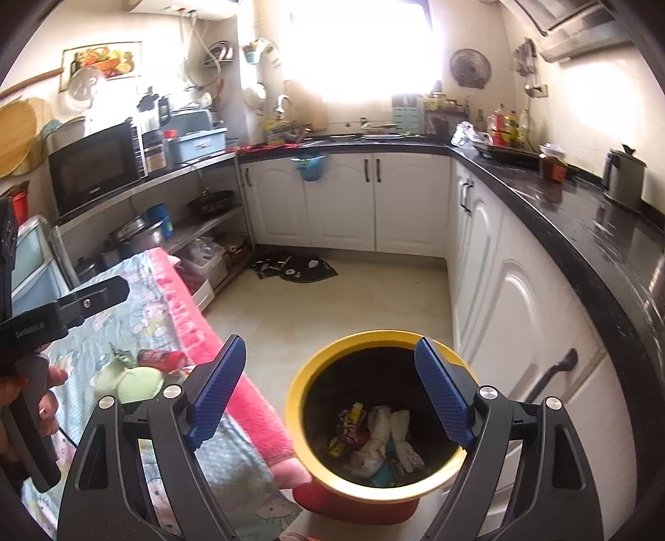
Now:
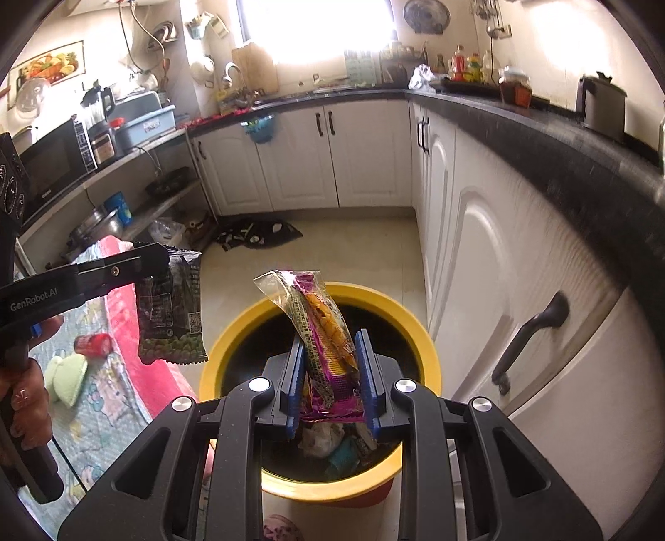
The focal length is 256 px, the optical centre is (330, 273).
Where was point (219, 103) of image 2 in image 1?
[267, 132]
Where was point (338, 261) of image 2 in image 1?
[371, 304]
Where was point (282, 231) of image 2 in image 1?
[317, 268]
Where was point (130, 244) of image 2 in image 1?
[177, 260]
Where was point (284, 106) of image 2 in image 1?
[333, 147]
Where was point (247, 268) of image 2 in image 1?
[282, 298]
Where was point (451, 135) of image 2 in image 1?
[498, 210]
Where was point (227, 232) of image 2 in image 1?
[263, 261]
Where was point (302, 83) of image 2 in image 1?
[349, 125]
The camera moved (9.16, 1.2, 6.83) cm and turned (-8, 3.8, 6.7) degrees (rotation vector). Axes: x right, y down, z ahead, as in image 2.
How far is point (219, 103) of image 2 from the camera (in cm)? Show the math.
Same point in image 1: (267, 132)
Lens distortion: too large to triangulate
Depth by eye ~ 147.3 cm
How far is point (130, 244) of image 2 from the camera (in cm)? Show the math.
Same point in image 1: (177, 260)
Lens distortion: too large to triangulate
Depth by eye ~ 71.3 cm
